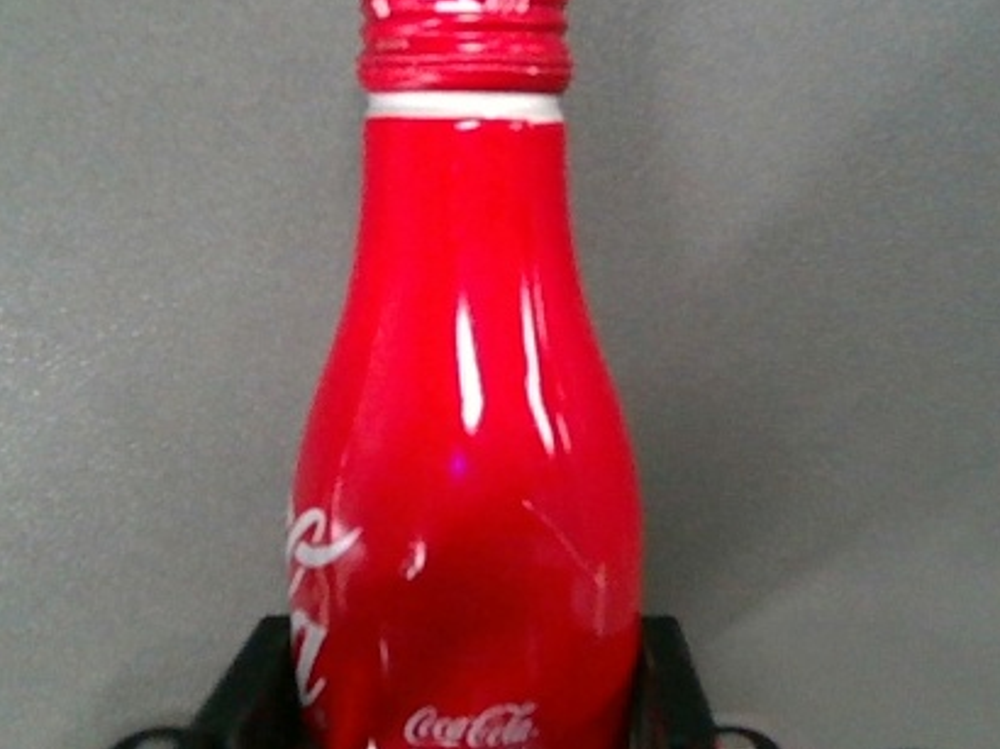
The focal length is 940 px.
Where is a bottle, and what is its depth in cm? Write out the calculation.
Location: (464, 520)
Opposite edges: (306, 433), (625, 433)
Size in the image = 625 - 306 = 319 px
True size: about 4.3 cm
Distance = focal length * true size / size in the image = 940 * 4.3 / 319 = 12.7 cm
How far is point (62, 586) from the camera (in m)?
0.17
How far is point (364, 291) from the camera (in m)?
0.12
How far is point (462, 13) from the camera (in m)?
0.11
